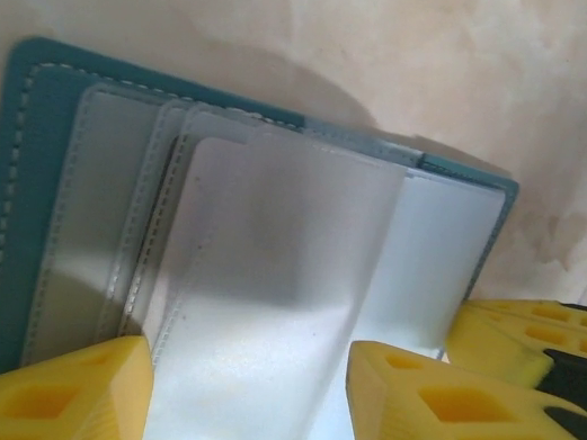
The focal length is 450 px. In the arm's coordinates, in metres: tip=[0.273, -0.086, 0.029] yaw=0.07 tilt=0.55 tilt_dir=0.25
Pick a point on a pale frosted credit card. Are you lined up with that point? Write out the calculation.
Pale frosted credit card: at (276, 263)
Going straight down, the gripper lands at: (226, 333)
Gap right in the image ≈ 0.013 m
Gap up in the image ≈ 0.014 m
Image right, in the arm's axes = (cos(yaw), sin(yaw)) = (cos(0.07), sin(0.07)) = (0.998, 0.070)
Image up, in the arm's axes = (-sin(yaw), cos(yaw)) = (-0.070, 0.998)
Move = gap right × image right + gap up × image up = 0.013 × (0.998, 0.070) + 0.014 × (-0.070, 0.998) = (0.012, 0.015) m
Goal = tip + move = (0.273, -0.086) + (0.012, 0.015) = (0.285, -0.071) m
Distance to move = √(0.012² + 0.015²) = 0.019 m
Lined up (within 0.02 m)? 0.019 < 0.02, so yes
